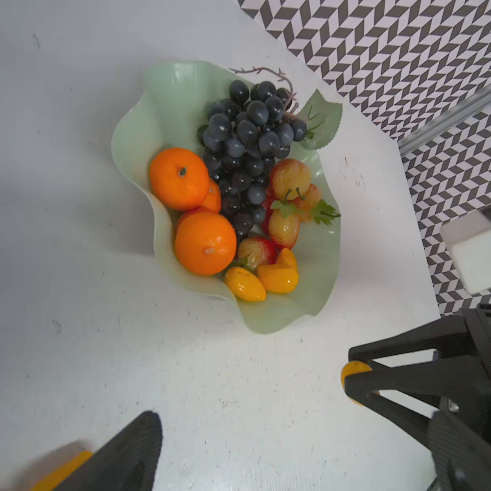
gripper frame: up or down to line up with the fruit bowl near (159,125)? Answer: Move up.
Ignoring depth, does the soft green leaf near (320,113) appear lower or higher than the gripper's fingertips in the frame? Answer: The soft green leaf near (320,113) is higher in the frame.
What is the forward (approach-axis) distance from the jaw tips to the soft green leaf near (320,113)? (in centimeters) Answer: About 24.1 centimeters along the axis.
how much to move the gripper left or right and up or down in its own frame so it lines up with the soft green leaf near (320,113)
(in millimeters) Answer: Move 41 millimeters right and 87 millimeters up.
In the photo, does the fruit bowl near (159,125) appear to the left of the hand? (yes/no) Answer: yes
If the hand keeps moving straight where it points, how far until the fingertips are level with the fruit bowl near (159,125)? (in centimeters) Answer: Approx. 16.7 centimeters.
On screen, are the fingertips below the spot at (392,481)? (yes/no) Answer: No.
